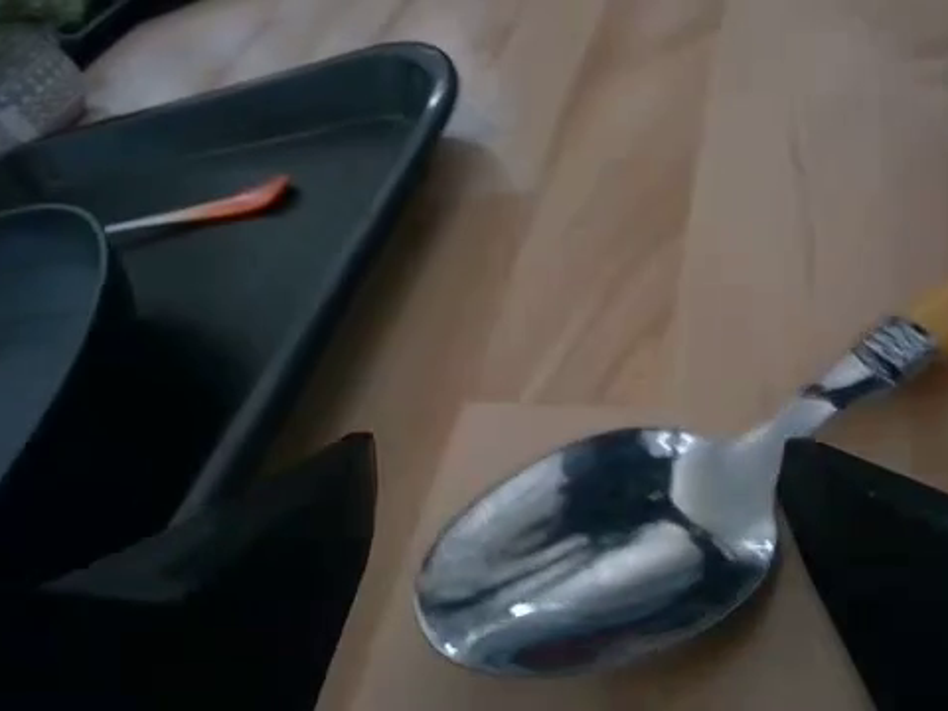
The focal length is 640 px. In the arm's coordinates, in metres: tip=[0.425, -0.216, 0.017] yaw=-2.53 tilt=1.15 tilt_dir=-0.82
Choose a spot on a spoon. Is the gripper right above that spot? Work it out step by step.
Spoon: pixel (613, 544)
Going straight down, the gripper lands at: (611, 511)
Gap right in the image ≈ 0.000 m
Gap up in the image ≈ -0.006 m
Image right, in the arm's axes = (cos(yaw), sin(yaw)) = (cos(-2.53), sin(-2.53)) = (-0.819, -0.574)
Image up, in the arm's axes = (-sin(yaw), cos(yaw)) = (0.574, -0.819)
Move = gap right × image right + gap up × image up = 0.000 × (-0.819, -0.574) + (-0.006) × (0.574, -0.819) = (-0.003, 0.005) m
New position = tip + move = (0.425, -0.216) + (-0.003, 0.005) = (0.422, -0.211) m
Distance to move = √((-0.003)² + 0.005²) = 0.006 m
Lined up (within 0.02 m)? 0.006 < 0.02, so yes
